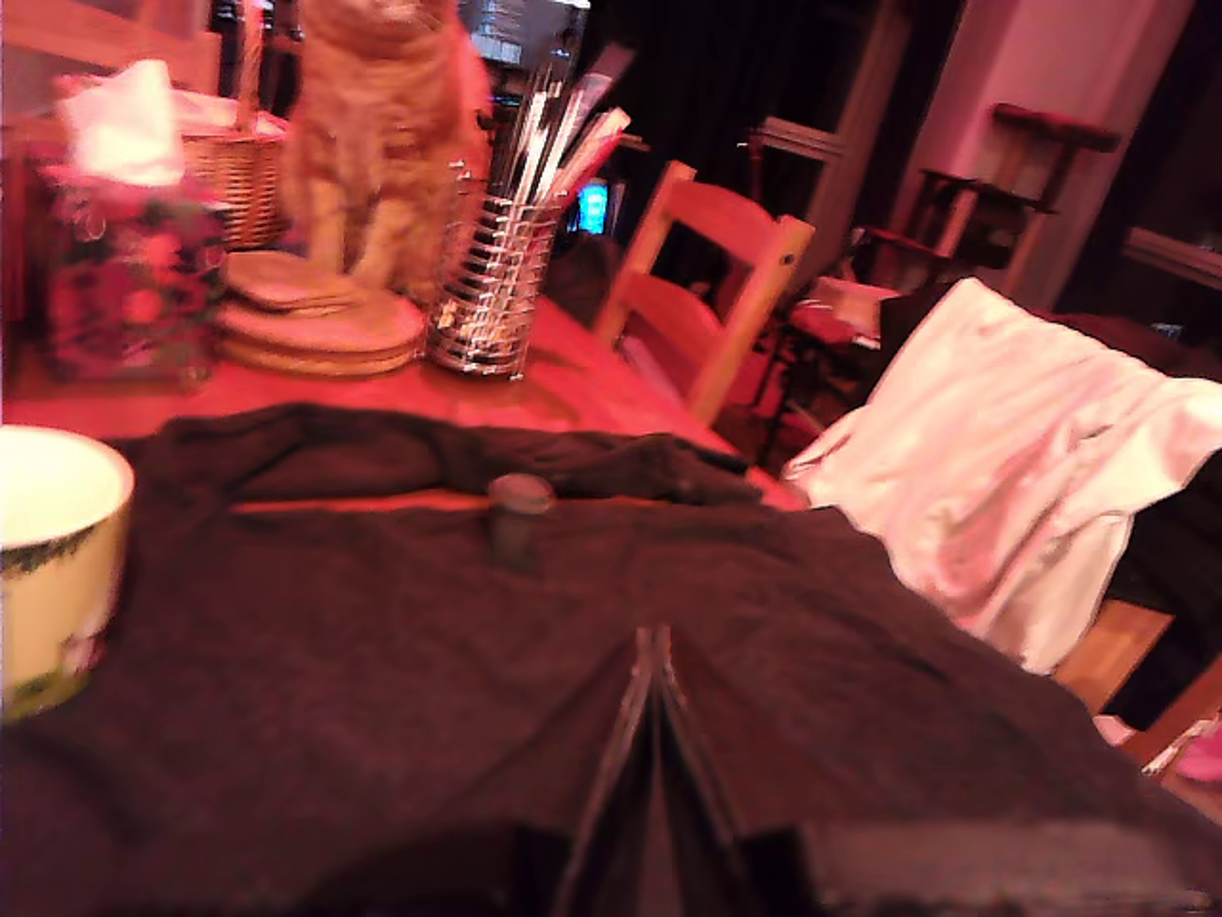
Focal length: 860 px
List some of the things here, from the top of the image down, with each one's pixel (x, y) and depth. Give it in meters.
- orange cat: [394, 92], 0.717 m
- white cloth: [123, 128], 0.522 m
- wicker basket: [241, 169], 0.782 m
- wooden chair: [772, 249], 0.925 m
- floral tissue box: [126, 279], 0.528 m
- round wooden coaster: [272, 279], 0.659 m
- wire utensil holder: [482, 319], 0.697 m
- round wooden coaster: [384, 321], 0.697 m
- round wooden coaster: [262, 356], 0.631 m
- white cloth: [1003, 463], 0.708 m
- white patterned cup: [65, 497], 0.334 m
- small dark cylinder: [518, 501], 0.469 m
- wooden chair: [1121, 635], 0.605 m
- black cloth: [279, 702], 0.348 m

